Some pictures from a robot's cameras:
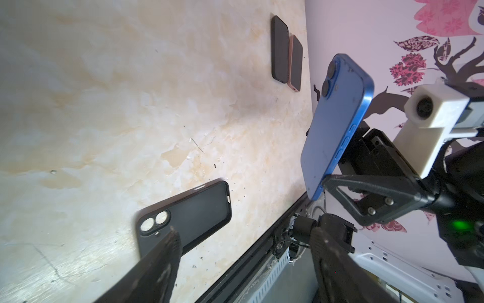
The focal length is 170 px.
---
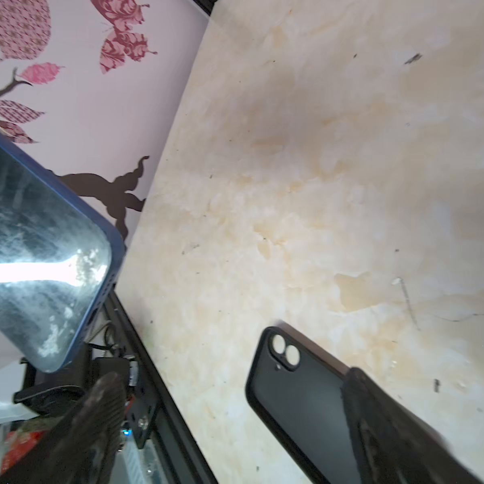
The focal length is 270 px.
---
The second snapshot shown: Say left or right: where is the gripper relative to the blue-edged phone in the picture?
right

